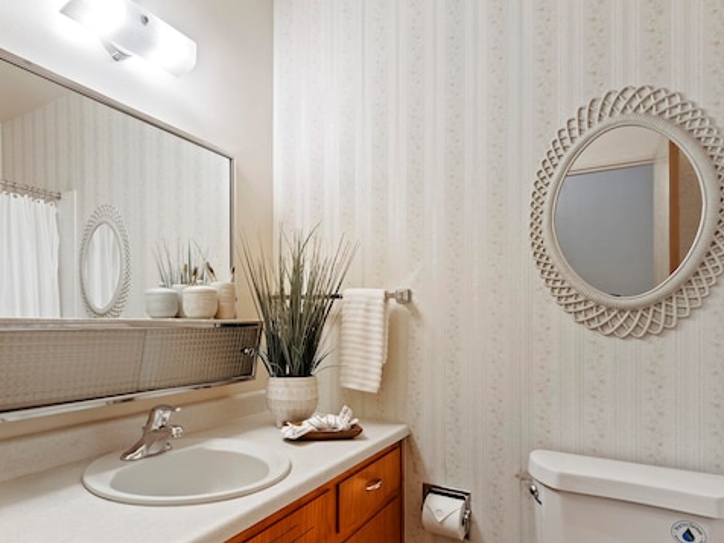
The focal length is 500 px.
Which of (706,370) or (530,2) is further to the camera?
(530,2)

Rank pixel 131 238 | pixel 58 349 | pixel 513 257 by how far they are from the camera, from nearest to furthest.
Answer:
1. pixel 58 349
2. pixel 131 238
3. pixel 513 257

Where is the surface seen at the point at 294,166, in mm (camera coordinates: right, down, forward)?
(-283, -430, 2039)

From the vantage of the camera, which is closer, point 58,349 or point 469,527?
point 58,349

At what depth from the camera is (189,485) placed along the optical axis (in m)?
1.31

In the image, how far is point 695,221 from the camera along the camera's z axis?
1.38 meters

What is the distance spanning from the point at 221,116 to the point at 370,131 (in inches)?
21.7

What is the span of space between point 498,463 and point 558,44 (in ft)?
4.23

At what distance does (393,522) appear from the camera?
64.4 inches

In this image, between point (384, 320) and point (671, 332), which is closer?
point (671, 332)

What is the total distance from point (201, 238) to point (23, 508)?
3.14 feet

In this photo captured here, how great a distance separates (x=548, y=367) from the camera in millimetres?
1538

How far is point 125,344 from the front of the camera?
1.27 metres

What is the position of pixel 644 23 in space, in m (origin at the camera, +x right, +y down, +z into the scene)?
(0.77, -0.68, 1.47)

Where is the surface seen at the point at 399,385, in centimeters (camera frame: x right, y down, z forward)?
(13, 40, 176)

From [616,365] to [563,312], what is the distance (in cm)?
20

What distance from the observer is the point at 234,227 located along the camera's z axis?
6.00ft

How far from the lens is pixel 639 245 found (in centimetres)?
144

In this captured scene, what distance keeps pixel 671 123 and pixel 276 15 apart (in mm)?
1535

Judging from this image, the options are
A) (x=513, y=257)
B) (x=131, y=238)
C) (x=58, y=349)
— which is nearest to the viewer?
(x=58, y=349)

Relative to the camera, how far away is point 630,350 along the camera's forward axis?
1.44m

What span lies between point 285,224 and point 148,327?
0.86 meters

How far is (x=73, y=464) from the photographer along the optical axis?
1.17 metres
